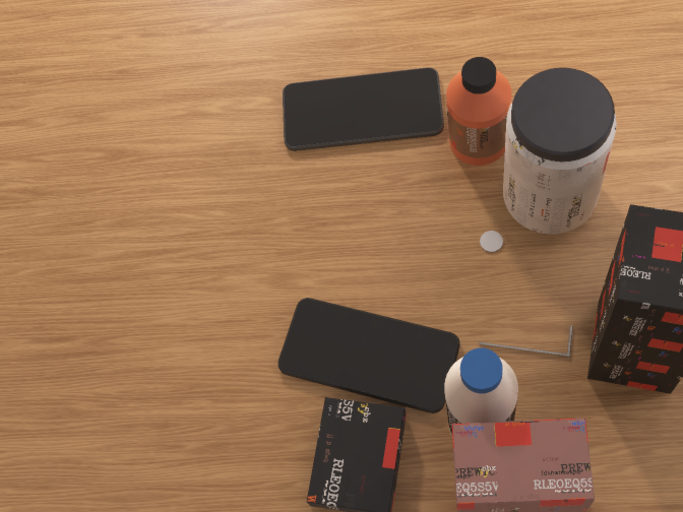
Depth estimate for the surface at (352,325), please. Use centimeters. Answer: 88.5 centimetres.
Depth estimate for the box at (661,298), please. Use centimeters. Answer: 65.8 centimetres.
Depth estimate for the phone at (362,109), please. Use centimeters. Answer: 97.2 centimetres.
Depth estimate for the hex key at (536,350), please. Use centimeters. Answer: 85.9 centimetres.
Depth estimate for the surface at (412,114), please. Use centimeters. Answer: 96.2 centimetres.
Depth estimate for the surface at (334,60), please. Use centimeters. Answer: 100.8 centimetres.
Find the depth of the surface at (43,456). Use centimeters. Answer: 88.4 centimetres.
